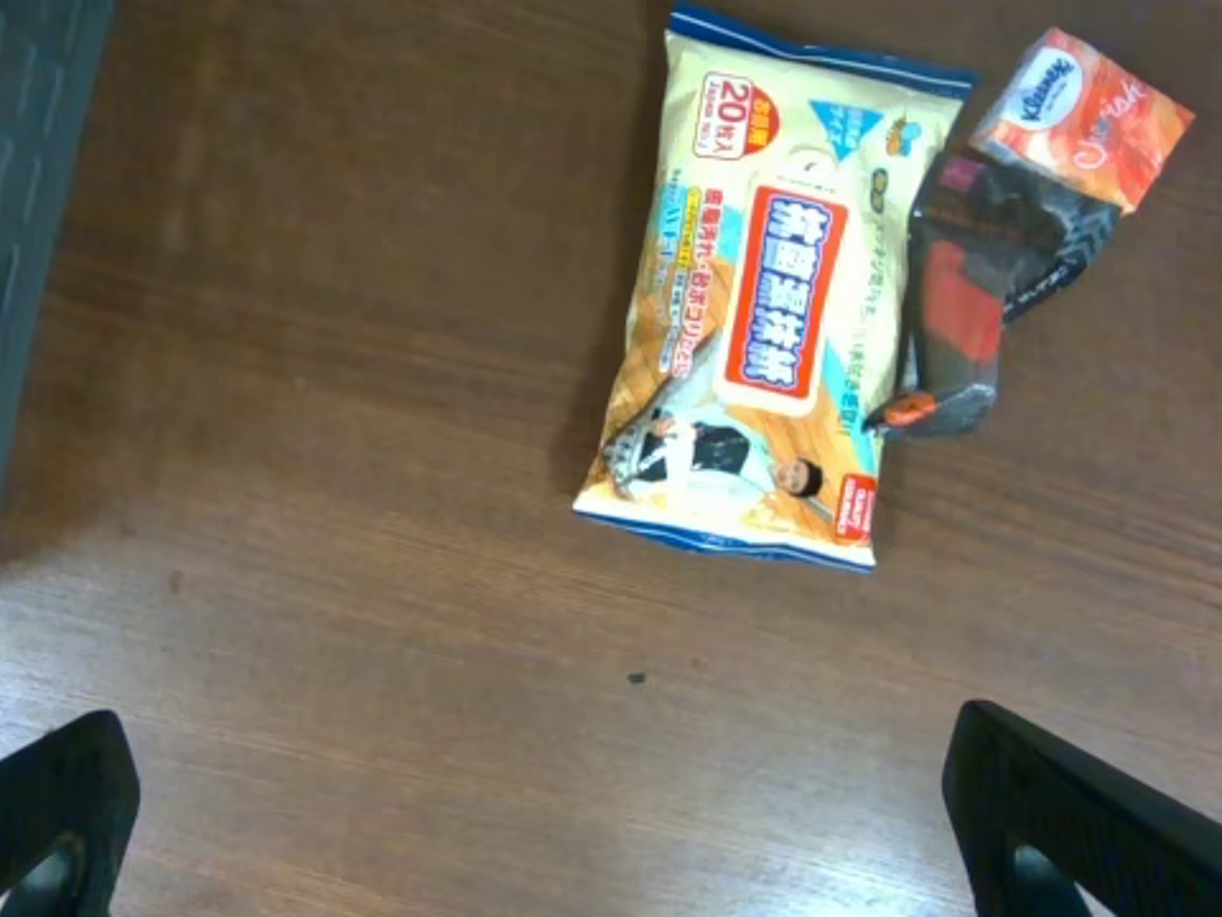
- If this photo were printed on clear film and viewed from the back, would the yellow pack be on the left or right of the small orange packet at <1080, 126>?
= right
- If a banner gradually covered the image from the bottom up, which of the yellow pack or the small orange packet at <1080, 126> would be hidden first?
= the yellow pack
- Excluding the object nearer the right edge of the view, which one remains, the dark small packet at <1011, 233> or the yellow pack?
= the yellow pack
